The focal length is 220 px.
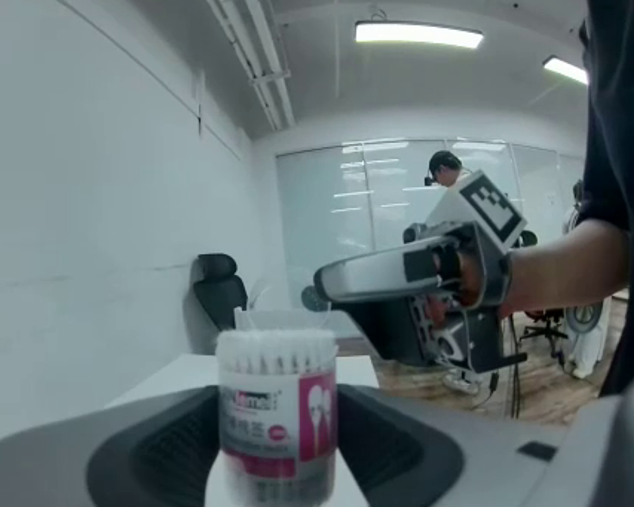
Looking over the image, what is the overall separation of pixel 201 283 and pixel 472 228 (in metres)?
1.226

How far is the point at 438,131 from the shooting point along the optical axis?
2.616m

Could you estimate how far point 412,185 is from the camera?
2.632 metres

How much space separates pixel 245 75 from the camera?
2650 millimetres

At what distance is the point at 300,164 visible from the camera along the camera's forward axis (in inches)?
104.46

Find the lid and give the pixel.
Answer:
(276,336)

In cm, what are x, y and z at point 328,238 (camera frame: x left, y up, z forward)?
(-14.0, 17.5, 265.1)

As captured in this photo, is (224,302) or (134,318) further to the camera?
(224,302)

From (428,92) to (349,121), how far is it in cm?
119.6

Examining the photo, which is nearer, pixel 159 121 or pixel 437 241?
pixel 437 241

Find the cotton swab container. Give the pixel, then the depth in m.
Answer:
(276,422), 0.062 m

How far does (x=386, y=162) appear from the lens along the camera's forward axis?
2.638 metres

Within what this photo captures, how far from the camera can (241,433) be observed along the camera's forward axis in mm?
62

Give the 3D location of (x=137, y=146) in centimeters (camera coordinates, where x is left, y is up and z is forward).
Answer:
(79.0, 51.7, 78.5)

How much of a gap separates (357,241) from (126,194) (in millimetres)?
2291

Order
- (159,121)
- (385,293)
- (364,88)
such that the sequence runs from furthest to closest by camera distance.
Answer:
(364,88)
(159,121)
(385,293)

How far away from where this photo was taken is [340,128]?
2.639m

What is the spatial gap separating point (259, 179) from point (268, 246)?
83.7 centimetres

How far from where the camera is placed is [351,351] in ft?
7.657
